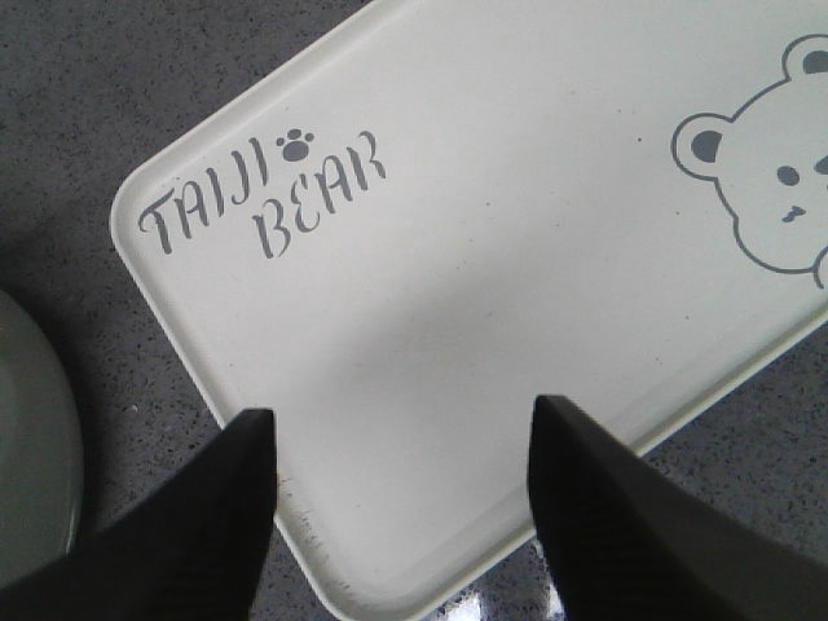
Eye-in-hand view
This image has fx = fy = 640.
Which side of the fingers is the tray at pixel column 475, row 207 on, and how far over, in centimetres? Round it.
right 4 cm

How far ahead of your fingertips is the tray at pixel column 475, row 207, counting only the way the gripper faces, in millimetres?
215 mm

